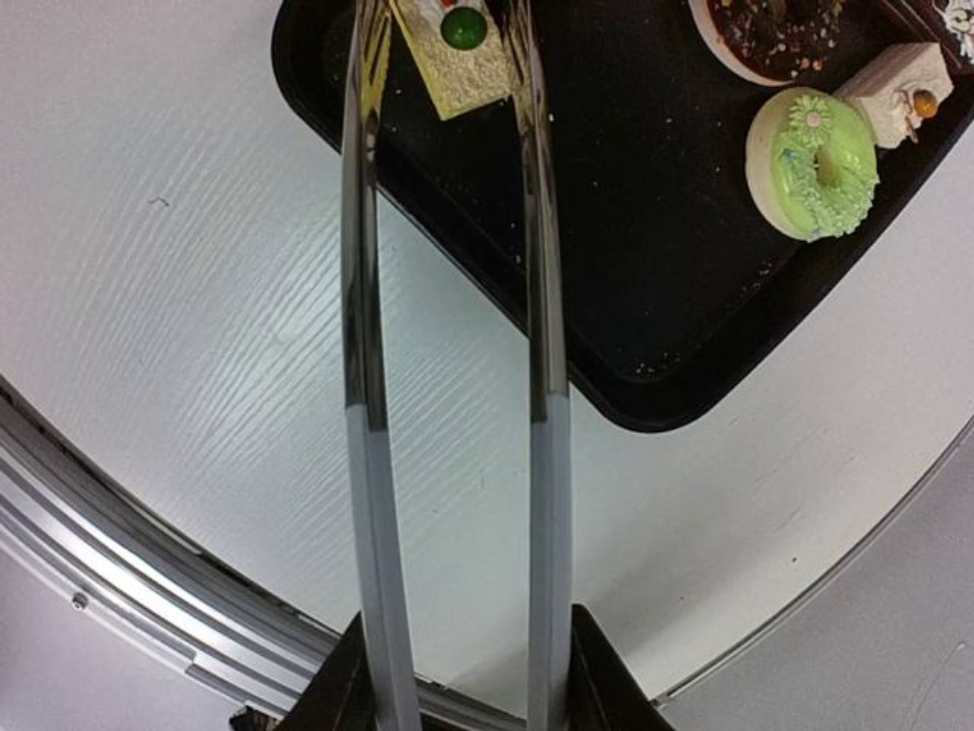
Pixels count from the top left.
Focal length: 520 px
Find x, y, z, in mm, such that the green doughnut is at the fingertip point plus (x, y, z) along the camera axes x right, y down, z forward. (138, -129, 81)
